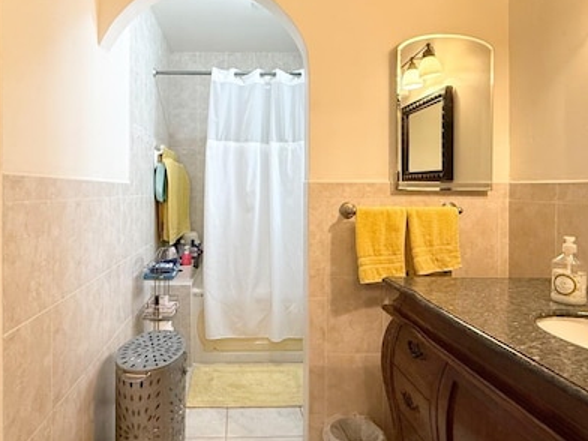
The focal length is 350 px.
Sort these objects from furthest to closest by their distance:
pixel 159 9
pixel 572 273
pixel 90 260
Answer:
1. pixel 159 9
2. pixel 90 260
3. pixel 572 273

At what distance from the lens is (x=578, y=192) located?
1296mm

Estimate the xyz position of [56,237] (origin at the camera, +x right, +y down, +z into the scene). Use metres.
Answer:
(-0.75, 0.05, 1.00)

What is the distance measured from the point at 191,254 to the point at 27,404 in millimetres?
1875

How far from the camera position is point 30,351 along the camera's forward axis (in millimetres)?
892

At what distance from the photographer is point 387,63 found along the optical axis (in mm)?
1475

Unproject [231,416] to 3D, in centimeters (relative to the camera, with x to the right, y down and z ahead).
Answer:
(-35, 103, 191)

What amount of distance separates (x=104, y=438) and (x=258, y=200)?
5.33 feet

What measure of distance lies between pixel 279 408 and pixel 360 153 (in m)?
1.46

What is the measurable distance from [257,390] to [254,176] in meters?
1.39

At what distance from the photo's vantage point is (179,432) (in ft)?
4.79

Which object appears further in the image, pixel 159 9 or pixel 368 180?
pixel 159 9

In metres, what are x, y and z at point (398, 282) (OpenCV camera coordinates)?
(0.32, 0.19, 1.20)

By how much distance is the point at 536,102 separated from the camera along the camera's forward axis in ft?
4.73

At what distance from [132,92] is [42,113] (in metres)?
1.01

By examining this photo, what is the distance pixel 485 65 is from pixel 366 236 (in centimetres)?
87

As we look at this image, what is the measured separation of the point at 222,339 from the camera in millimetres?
2469

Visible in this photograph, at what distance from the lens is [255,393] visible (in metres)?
2.13

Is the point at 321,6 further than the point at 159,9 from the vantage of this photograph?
No

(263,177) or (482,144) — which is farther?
(263,177)

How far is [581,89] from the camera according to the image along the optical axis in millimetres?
1267

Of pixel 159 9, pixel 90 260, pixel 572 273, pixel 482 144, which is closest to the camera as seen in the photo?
pixel 572 273

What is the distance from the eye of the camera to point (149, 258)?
89.3 inches
